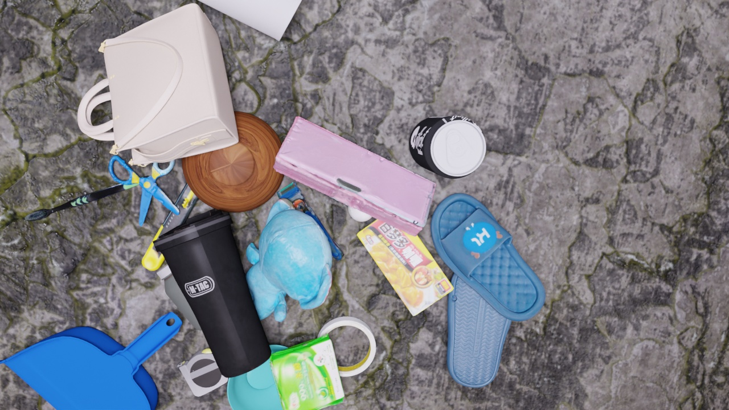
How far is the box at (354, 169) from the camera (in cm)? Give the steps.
Edge pixels: (282, 141), (428, 212)
Physical span parallel to the image plane: about 23.2 cm
Apparent span = sqrt((428 - 282)^2 + (212 - 141)^2) = 162 px
Focal length: about 520 px
Distance = focal length * physical span / apparent span = 520 * 23.2 / 162 = 74.5 cm
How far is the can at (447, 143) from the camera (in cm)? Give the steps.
Edge pixels: (409, 146), (486, 146)
Physical span parallel to the image plane: about 10.6 cm
Apparent span = 486 - 409 = 77 px
Distance = focal length * physical span / apparent span = 520 * 10.6 / 77 = 71.6 cm
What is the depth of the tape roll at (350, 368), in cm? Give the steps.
Edge pixels: (334, 318), (364, 370)
Physical span parallel to the image plane: about 9.5 cm
Apparent span = sqrt((364 - 334)^2 + (370 - 318)^2) = 60 px
Distance = focal length * physical span / apparent span = 520 * 9.5 / 60 = 82.3 cm
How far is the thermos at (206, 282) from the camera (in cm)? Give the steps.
Edge pixels: (188, 219), (262, 363)
Physical span parallel to the image plane: about 22.1 cm
Apparent span = sqrt((262 - 188)^2 + (363 - 219)^2) = 162 px
Distance = focal length * physical span / apparent span = 520 * 22.1 / 162 = 70.9 cm
